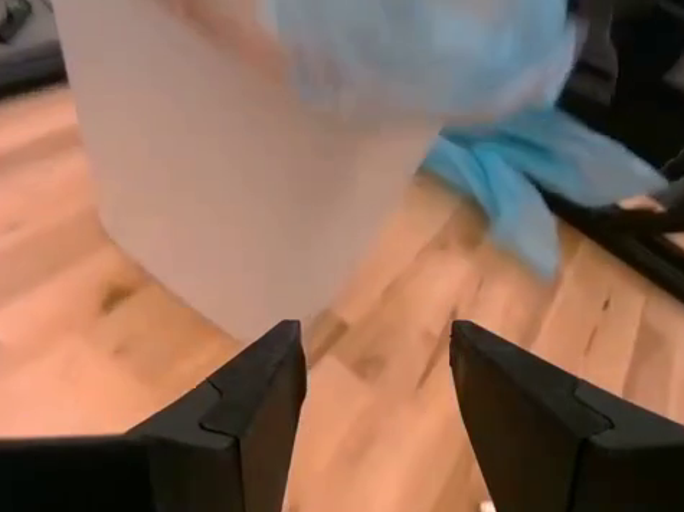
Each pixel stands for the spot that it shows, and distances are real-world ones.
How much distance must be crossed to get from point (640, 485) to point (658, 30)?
95.5 centimetres

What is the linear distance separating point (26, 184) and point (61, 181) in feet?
0.078

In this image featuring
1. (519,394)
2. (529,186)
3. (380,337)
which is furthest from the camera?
(529,186)

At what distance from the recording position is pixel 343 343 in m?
0.361

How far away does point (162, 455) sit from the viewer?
0.037 m

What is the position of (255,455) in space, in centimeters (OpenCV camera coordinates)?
(-1.2, 2.8, 6.5)

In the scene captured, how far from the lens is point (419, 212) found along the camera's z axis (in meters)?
0.489

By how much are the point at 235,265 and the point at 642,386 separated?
399mm

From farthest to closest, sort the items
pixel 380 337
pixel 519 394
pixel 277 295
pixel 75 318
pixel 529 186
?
pixel 529 186, pixel 380 337, pixel 75 318, pixel 277 295, pixel 519 394

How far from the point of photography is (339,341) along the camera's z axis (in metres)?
0.361

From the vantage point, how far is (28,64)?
1.419ft

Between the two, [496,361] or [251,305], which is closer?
[496,361]

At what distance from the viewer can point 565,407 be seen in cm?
6.5

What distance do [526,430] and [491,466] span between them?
0.019 m

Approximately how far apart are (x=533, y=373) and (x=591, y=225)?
1.788 feet

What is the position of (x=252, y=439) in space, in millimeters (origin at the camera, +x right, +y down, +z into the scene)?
(-12, 25, 63)

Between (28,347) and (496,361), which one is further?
(28,347)

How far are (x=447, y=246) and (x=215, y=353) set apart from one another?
0.255 metres

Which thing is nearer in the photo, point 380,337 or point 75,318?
point 75,318

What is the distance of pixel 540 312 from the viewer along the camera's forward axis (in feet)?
1.484

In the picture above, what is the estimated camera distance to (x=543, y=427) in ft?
0.219

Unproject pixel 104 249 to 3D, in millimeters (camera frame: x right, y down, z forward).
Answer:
(-177, -5, 345)

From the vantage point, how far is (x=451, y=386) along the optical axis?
0.368 m
